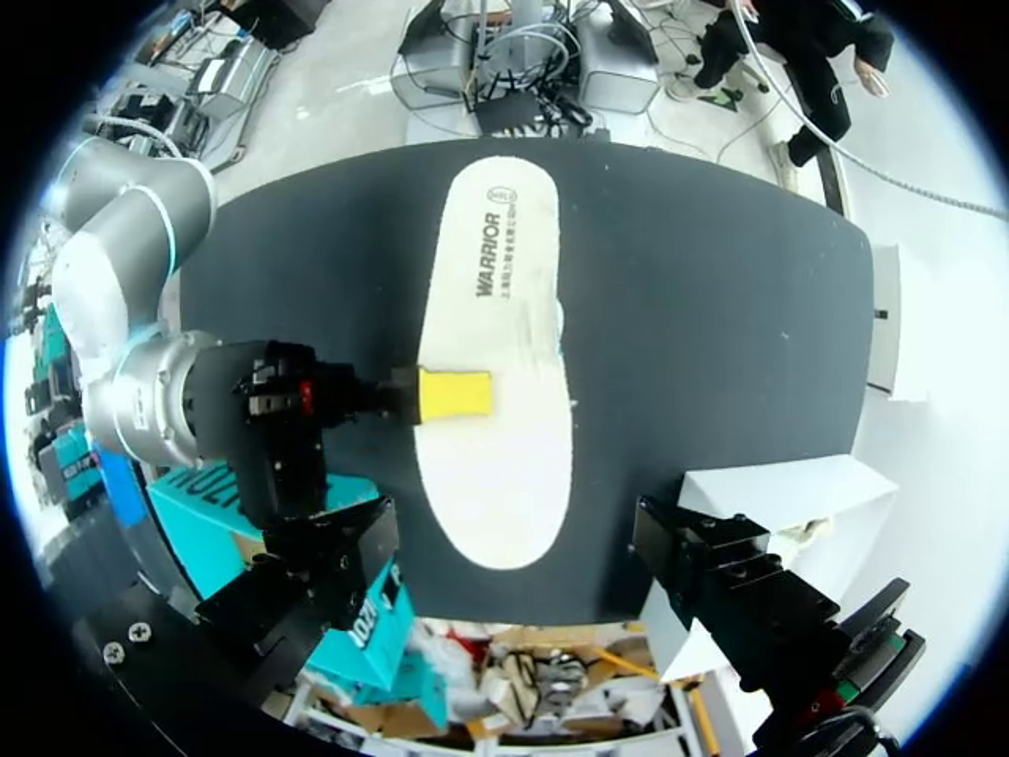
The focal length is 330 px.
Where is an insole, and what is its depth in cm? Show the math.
Location: (497, 363)
Edge pixels: (419, 365), (564, 361)
Size in pixels = √((564 − 419)² + (365 − 361)²) = 145 px
Physical size ≈ 7.6 cm
Distance from the camera = focal length × physical size ÷ size in pixels = 330 × 7.6 ÷ 145 = 17.3 cm
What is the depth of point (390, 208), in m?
0.310
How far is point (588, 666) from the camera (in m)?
1.370
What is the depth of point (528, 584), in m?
0.423
